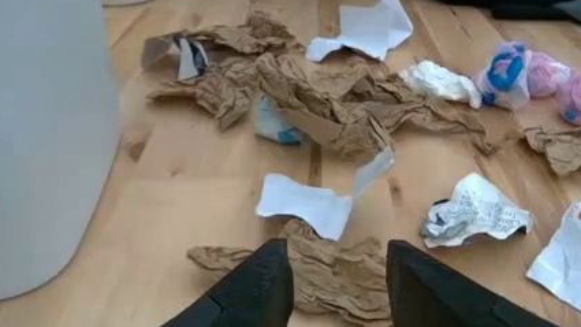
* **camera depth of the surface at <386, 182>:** 0.31 m
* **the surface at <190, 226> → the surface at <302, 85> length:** 0.12 m
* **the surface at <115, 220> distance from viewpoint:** 0.27 m
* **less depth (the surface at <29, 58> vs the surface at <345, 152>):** the surface at <29, 58>
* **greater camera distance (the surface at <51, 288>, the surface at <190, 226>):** the surface at <190, 226>
